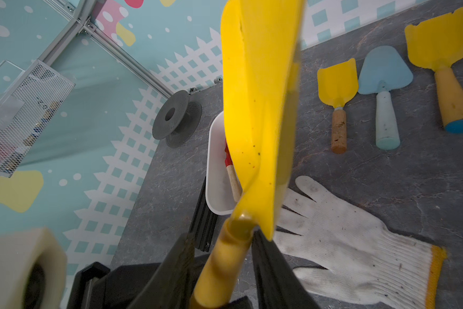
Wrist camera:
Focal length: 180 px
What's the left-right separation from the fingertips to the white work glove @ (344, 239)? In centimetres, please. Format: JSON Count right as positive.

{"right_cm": 17.5}

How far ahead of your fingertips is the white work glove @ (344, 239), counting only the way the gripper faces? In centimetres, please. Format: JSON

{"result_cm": 11.3}

